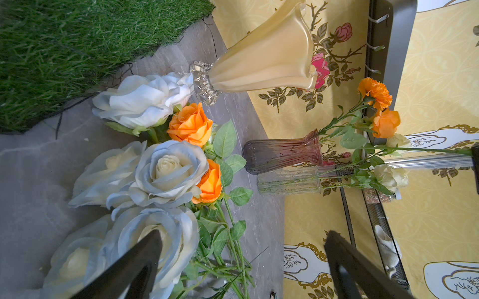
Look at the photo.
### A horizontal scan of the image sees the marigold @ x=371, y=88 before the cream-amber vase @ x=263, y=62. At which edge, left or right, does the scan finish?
left

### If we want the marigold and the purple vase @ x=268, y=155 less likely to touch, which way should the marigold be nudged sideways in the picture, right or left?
right

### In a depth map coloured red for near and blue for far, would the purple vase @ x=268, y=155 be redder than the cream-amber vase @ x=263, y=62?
no

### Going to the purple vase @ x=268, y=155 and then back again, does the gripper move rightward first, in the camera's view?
yes

